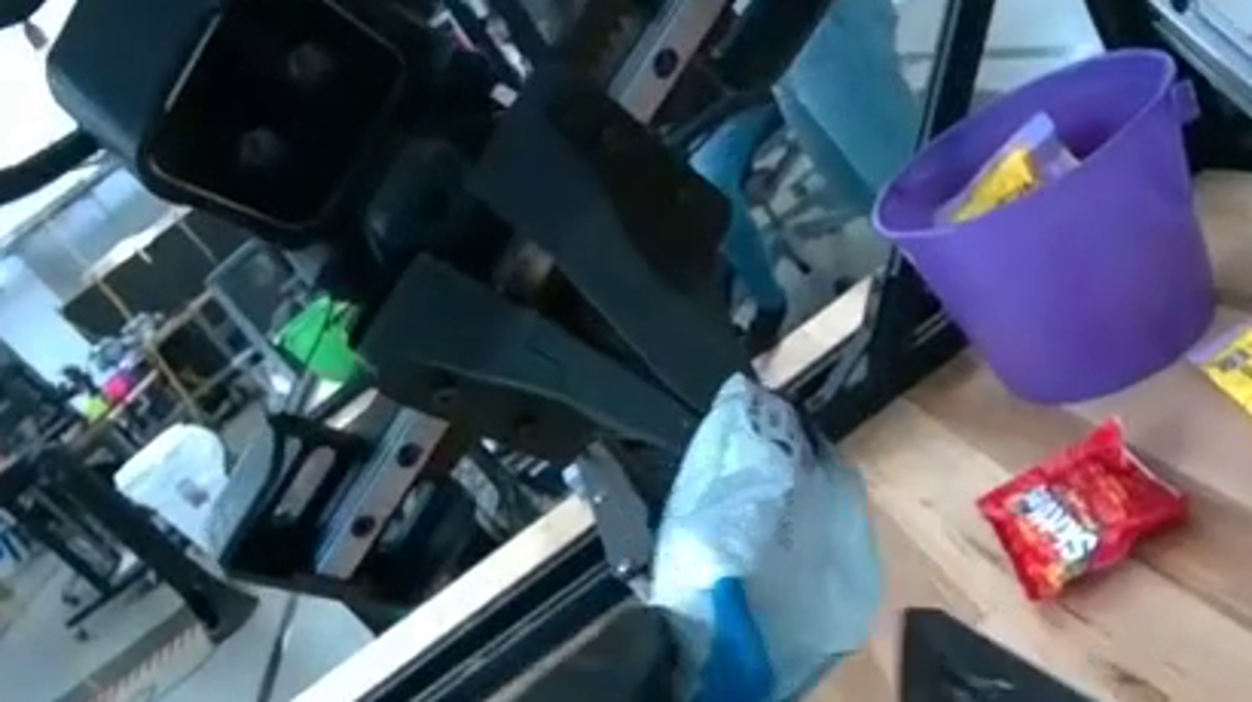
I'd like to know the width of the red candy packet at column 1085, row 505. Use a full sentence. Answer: Measured across, the red candy packet at column 1085, row 505 comes to 6.6 centimetres.
